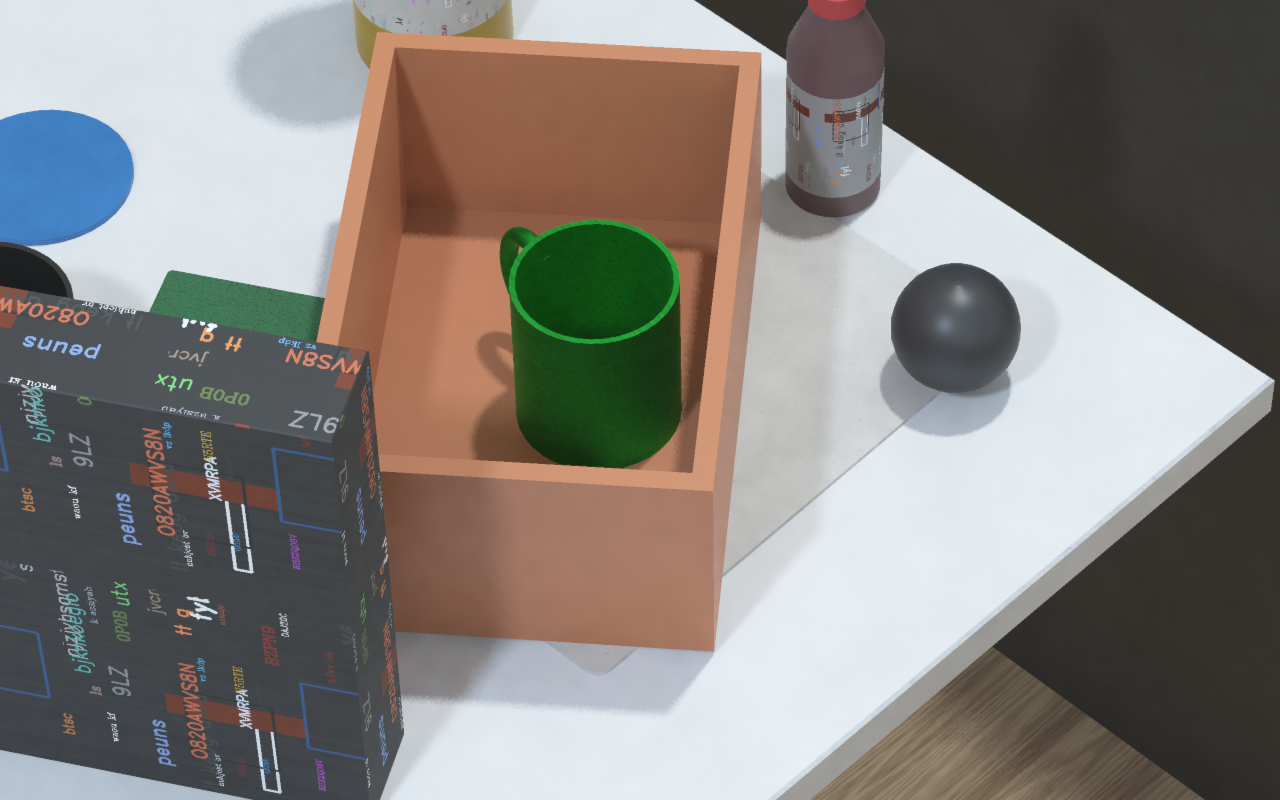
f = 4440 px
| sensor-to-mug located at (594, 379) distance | 2.2 m. |
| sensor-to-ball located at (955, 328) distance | 2.2 m. |
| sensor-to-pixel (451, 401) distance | 2.3 m. |
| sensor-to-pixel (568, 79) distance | 2.3 m. |
